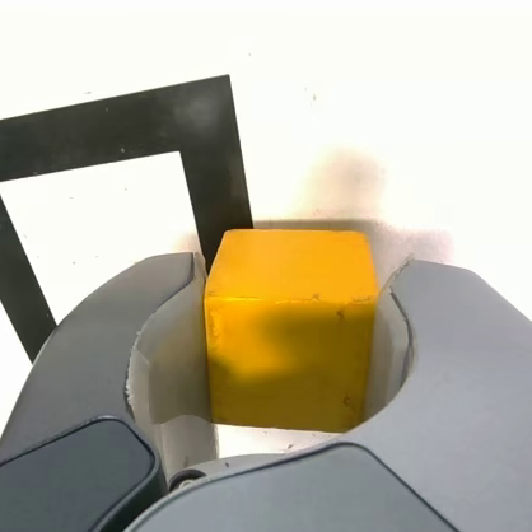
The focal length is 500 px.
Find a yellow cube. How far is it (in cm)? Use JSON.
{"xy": [288, 330], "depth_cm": 11.1}
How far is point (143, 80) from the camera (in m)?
0.138
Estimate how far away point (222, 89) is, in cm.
13.7
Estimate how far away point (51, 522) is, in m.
0.063
